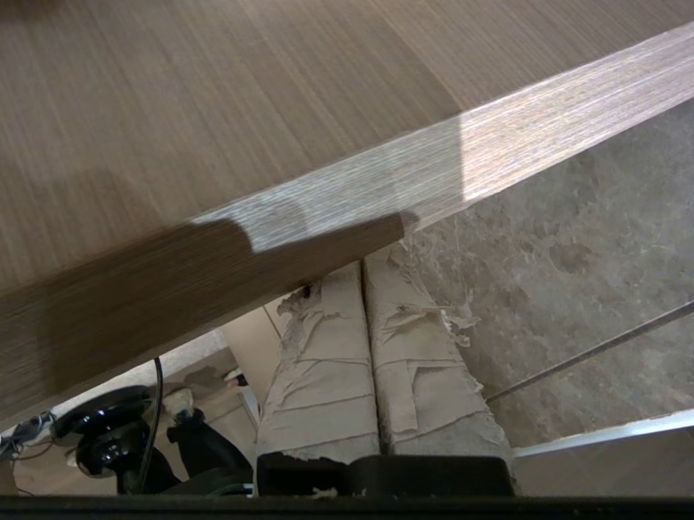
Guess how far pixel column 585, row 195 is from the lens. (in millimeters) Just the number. 333
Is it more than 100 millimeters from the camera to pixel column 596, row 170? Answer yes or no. Yes.
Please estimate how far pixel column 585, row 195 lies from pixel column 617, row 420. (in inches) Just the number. 7.6
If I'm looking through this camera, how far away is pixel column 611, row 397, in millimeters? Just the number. 386
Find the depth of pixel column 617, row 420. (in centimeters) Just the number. 39.0
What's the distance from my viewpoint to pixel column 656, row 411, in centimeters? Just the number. 35.5
